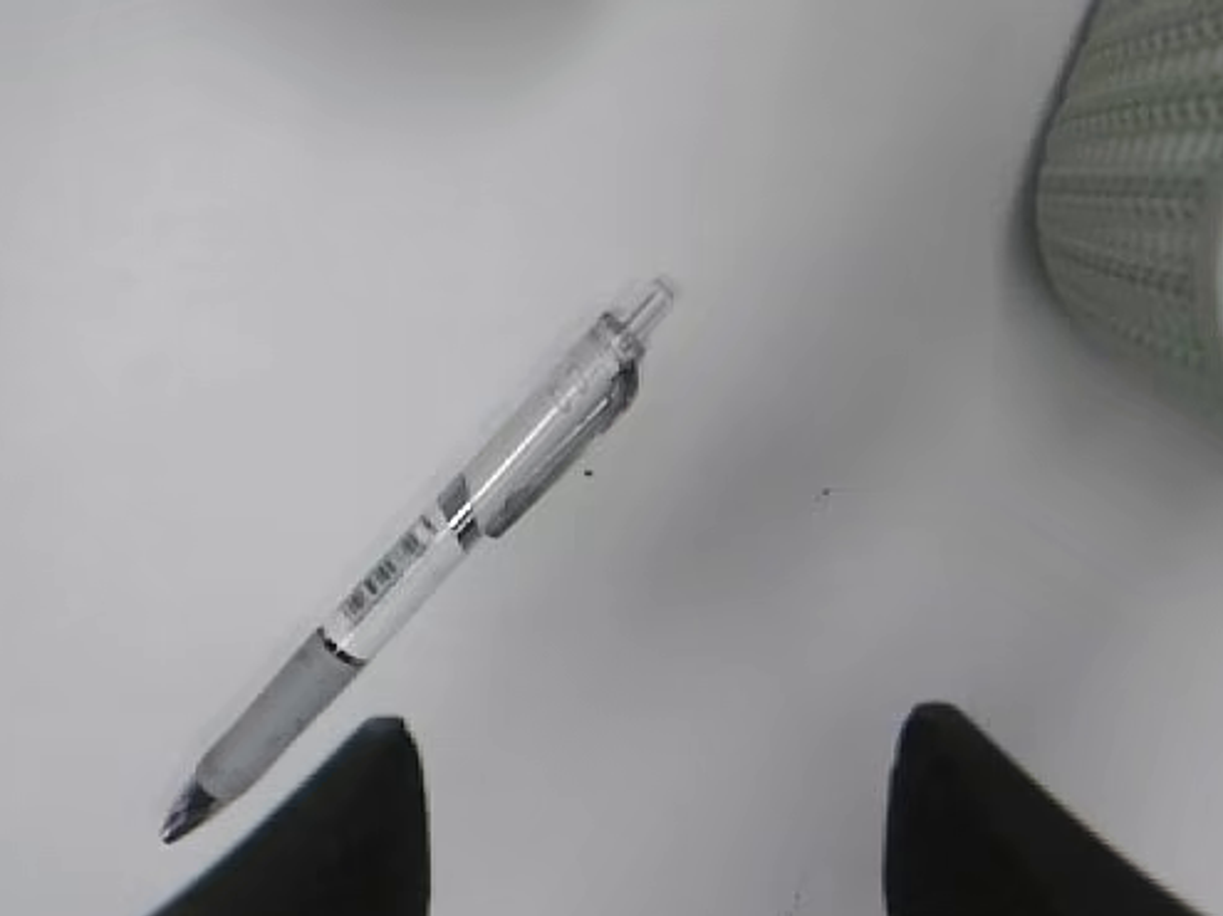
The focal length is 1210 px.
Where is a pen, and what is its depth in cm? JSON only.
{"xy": [592, 384], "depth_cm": 22.7}
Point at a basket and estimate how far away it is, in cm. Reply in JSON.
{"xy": [1187, 253], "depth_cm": 16.0}
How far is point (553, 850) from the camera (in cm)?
26.4
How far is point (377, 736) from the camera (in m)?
0.110
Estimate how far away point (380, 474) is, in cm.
23.4
